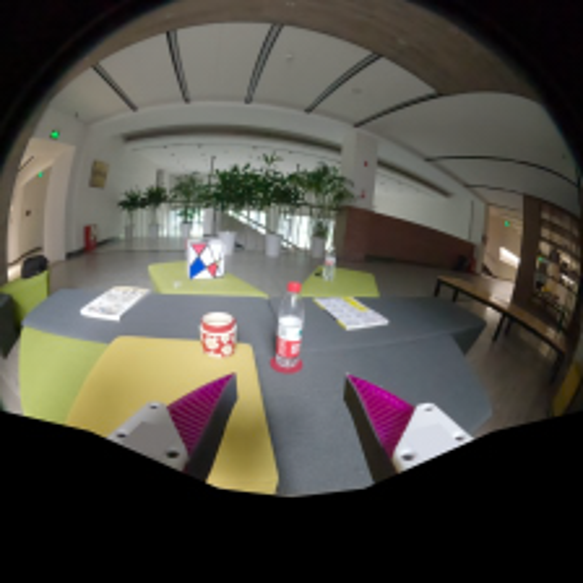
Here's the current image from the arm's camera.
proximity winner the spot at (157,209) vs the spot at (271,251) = The spot at (271,251)
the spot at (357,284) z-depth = 152 centimetres
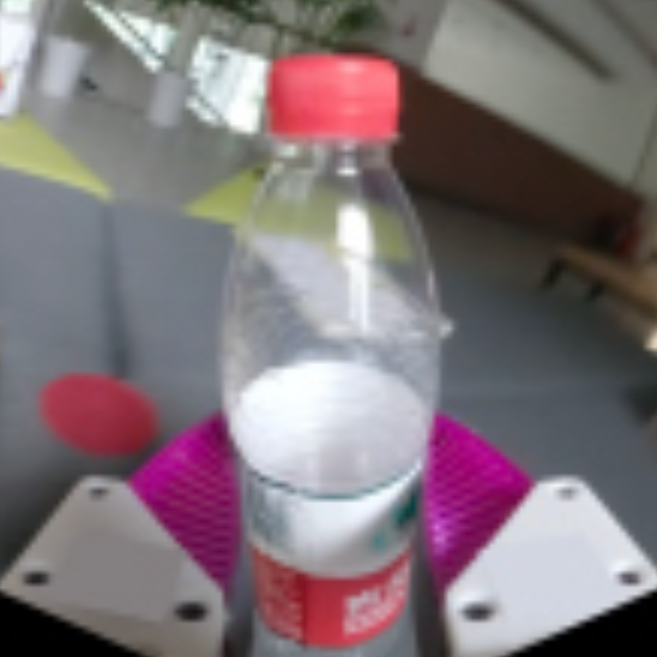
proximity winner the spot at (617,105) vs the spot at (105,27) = The spot at (105,27)
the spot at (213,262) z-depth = 72 centimetres
